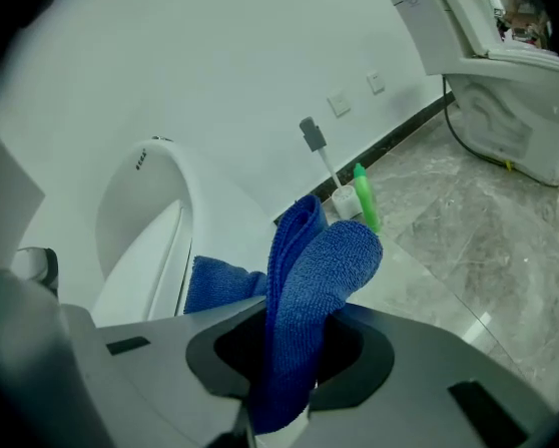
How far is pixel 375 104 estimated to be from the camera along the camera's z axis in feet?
1.70

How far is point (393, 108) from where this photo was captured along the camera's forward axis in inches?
20.92

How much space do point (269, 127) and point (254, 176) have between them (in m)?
0.20

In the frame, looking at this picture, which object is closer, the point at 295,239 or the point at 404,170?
the point at 295,239

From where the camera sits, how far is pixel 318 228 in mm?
102

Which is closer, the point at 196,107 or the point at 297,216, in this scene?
the point at 297,216

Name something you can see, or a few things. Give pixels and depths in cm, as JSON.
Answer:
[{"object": "green bottle", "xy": [367, 200], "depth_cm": 36.8}, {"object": "blue cloth", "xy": [309, 283], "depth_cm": 7.9}, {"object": "brush", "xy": [319, 146], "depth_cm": 41.2}]

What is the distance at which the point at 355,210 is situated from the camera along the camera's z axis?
52.3cm

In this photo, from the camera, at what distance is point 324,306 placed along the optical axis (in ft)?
0.24

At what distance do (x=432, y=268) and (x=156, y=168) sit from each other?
0.66 m

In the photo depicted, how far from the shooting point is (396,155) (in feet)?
1.95

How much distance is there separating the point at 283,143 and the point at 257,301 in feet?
1.96

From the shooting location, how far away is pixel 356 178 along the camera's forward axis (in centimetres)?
35.5

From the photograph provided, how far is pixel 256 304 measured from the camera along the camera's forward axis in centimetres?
8.7

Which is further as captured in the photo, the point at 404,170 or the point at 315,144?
the point at 404,170

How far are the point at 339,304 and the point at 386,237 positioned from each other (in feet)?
1.50

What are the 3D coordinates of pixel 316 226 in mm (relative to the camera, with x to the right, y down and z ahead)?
(25, 1, 102)

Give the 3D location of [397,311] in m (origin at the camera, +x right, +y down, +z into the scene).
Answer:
(0.286, 0.217, 0.278)
